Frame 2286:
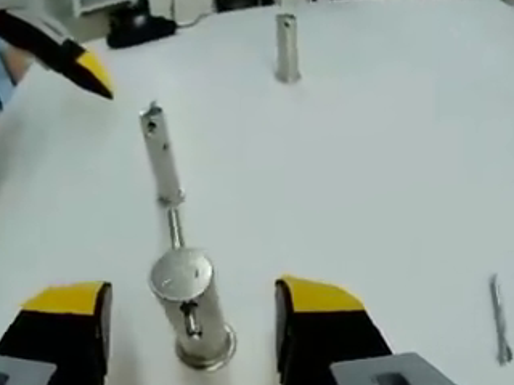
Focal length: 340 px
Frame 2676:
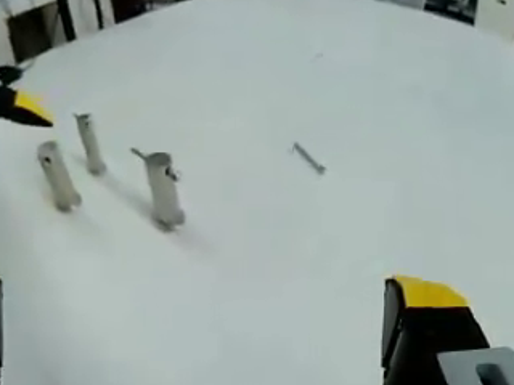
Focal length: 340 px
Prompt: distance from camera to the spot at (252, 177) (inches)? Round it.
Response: 12

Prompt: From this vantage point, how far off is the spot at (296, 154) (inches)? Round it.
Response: 13

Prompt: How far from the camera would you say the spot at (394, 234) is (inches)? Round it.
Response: 11

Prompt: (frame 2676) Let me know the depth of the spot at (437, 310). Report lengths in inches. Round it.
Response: 3

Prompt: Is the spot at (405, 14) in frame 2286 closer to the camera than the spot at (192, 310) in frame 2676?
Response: nope

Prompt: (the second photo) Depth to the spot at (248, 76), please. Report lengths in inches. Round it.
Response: 18

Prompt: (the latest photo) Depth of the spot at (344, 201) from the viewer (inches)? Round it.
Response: 12

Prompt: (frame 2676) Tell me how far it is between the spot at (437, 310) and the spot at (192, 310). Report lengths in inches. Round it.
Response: 7

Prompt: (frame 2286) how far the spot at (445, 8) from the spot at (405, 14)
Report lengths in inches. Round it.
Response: 6

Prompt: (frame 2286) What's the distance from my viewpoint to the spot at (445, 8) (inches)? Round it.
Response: 22

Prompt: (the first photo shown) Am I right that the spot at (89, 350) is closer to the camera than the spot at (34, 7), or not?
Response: yep

